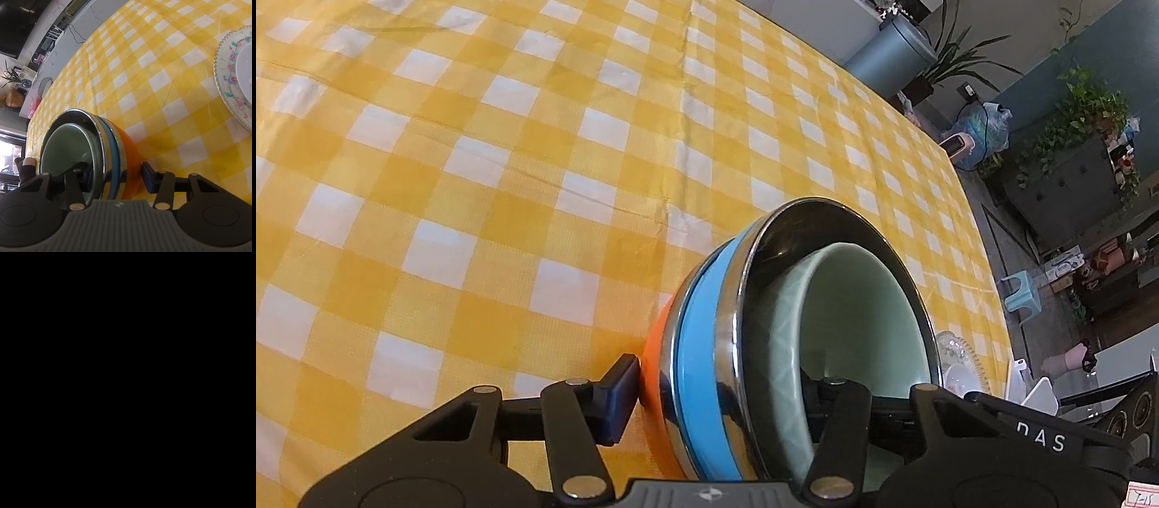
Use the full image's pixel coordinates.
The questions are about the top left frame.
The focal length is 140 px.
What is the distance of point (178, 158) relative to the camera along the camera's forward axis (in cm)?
16.0

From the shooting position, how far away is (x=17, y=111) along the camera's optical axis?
214.0 cm

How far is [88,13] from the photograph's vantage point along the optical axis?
1.169 metres

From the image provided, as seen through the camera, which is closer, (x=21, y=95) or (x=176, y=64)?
(x=176, y=64)

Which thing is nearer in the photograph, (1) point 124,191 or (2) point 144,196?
(1) point 124,191

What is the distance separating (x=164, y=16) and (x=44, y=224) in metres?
0.348

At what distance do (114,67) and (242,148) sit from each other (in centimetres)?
27.0

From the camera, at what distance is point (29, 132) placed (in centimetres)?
70.0

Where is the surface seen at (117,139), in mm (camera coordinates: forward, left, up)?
(122, 7, -11)

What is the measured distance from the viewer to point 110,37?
344 millimetres

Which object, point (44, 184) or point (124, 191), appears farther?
point (124, 191)

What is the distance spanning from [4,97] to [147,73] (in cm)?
278.2

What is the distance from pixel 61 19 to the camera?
1.316 meters

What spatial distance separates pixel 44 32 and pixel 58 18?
277 millimetres

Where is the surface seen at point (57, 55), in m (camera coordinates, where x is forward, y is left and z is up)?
(1.521, 0.838, 0.886)

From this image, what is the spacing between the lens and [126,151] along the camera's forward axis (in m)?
0.123

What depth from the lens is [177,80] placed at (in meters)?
0.185
